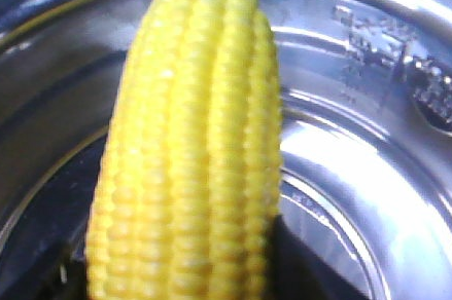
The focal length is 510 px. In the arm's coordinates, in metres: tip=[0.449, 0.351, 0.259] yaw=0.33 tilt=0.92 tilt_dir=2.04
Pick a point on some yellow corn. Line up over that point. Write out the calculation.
Yellow corn: pixel (188, 182)
Spot straight below the gripper: (177, 277)
Offset right in the picture ≈ 0.007 m
Offset up in the picture ≈ 0.011 m
Picture right, in the arm's axes = (cos(yaw), sin(yaw)) = (cos(0.33), sin(0.33)) = (0.946, 0.324)
Picture up, in the arm's axes = (-sin(yaw), cos(yaw)) = (-0.324, 0.946)
Move = offset right × picture right + offset up × picture up = 0.007 × (0.946, 0.324) + 0.011 × (-0.324, 0.946) = (0.003, 0.013) m
New position = tip + move = (0.449, 0.351) + (0.003, 0.013) = (0.452, 0.364) m
Distance to move = √(0.003² + 0.013²) = 0.013 m
Lined up before moving (within 0.02 m)? 0.013 < 0.02, so yes
